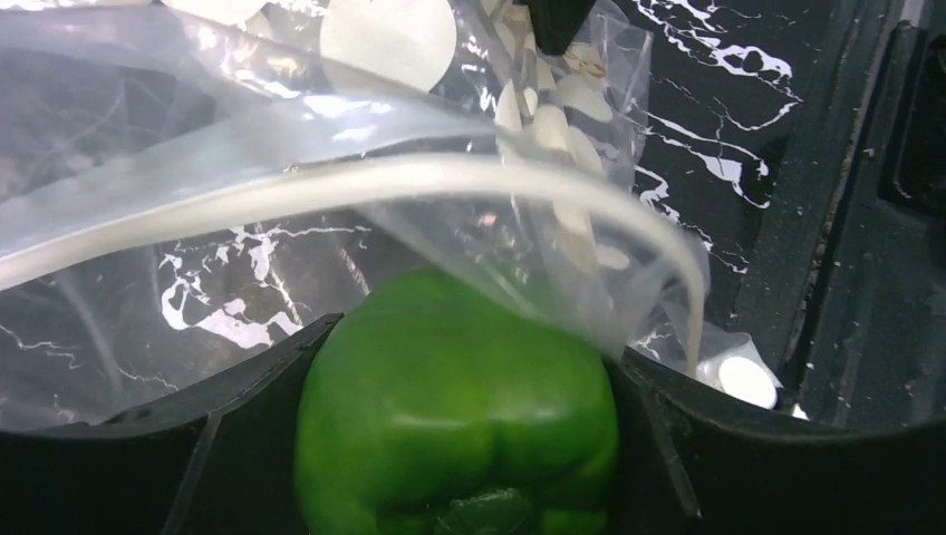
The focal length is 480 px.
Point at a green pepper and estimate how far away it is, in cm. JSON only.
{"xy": [457, 435], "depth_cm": 7.4}
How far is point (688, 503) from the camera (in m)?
0.073
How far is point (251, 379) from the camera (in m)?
0.095
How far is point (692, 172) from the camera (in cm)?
23.4
